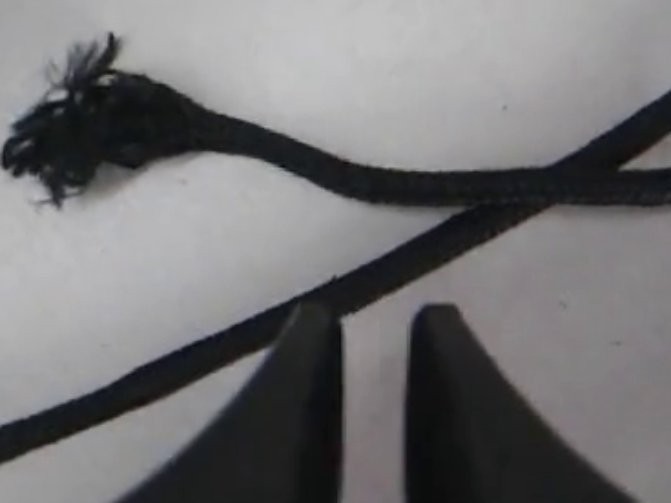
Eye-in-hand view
The actual distance between pixel 112,385 and pixel 544,228 is close to 86 mm.
The actual distance between pixel 593,350 and pixel 117,283 is close to 90 mm.
The actual distance between pixel 361,75 and pixel 199,73 is close to 31 mm.
Pixel 361,75 sits 170 mm from the camera.
In camera coordinates, pixel 117,283 has a depth of 173 mm.
Pixel 112,385 appears at a camera distance of 172 mm.
Measured from the camera, pixel 544,228 is 170 mm away.
The camera is separated from pixel 199,73 by 171 mm.
